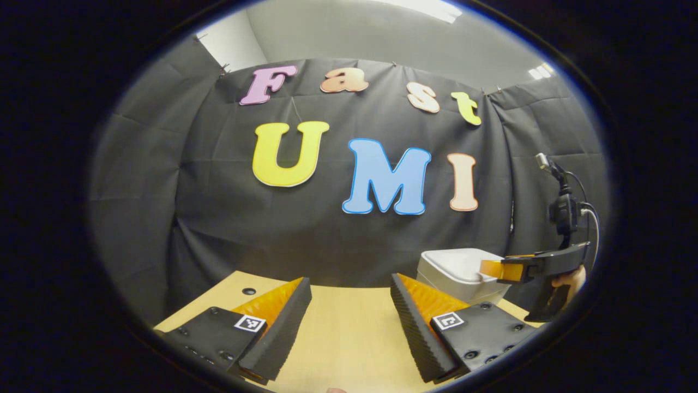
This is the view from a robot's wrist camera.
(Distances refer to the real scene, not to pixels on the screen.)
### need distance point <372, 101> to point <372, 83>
112 mm

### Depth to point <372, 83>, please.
534 mm

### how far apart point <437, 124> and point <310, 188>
539 mm

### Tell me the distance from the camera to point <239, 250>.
532 mm

